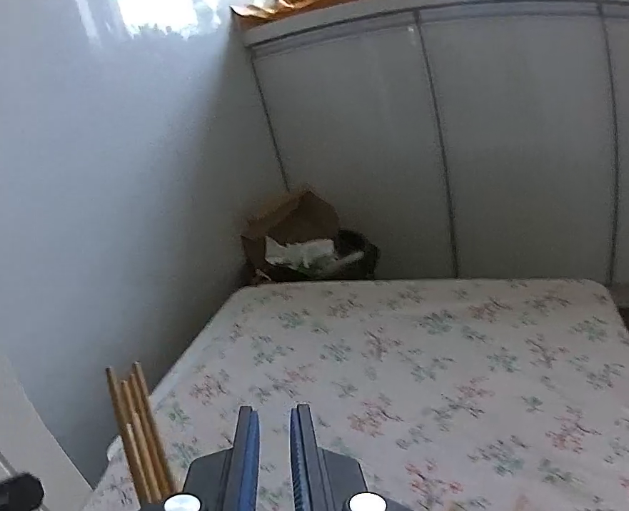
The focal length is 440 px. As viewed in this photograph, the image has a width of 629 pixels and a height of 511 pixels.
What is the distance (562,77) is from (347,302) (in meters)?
0.658

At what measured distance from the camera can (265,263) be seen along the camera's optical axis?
0.895 m

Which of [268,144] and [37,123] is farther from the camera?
[268,144]

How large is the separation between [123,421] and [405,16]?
90.1 cm

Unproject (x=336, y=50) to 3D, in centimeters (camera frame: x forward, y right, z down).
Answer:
(90.5, 5.6, -45.8)

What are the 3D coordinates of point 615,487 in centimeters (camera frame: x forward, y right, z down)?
(26.8, 26.1, 18.1)

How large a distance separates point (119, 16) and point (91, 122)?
21.1 centimetres

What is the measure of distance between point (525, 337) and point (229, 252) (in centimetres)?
59.6

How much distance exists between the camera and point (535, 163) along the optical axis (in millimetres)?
854

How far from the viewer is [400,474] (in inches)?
13.63

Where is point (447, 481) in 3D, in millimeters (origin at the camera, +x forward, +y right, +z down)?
(330, 118, 189)

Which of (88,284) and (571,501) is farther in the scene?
(88,284)

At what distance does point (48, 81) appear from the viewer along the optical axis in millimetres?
493

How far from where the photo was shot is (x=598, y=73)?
2.338ft

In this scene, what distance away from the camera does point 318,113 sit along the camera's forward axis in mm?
991

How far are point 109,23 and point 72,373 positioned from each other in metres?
0.548

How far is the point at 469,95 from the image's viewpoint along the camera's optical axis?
849mm

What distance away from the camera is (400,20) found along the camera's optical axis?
0.826 metres

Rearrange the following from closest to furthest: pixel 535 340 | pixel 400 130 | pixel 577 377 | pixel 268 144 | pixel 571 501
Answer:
pixel 571 501
pixel 577 377
pixel 535 340
pixel 400 130
pixel 268 144

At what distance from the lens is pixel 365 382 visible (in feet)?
1.540

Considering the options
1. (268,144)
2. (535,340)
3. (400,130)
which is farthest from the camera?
(268,144)

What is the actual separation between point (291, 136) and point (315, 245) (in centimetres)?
36.4

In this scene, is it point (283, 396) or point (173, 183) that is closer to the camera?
point (283, 396)
